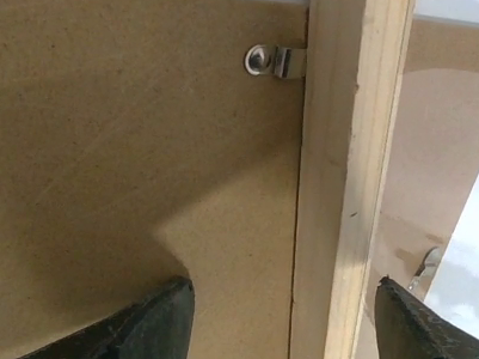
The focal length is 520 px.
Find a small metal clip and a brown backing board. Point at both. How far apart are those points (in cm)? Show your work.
Small metal clip: pixel (270, 60), depth ≈ 12.8 cm
Brown backing board: pixel (48, 154), depth ≈ 11.1 cm
Offset across the image ≈ 5.4 cm
Depth offset = 12.8 − 11.1 = 1.7 cm
Total distance = √(offset across the image² + depth offset²) = √(5.4² + 1.7²) = 5.7 cm
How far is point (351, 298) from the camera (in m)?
0.164
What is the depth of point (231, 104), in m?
0.130
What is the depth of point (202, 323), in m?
0.166
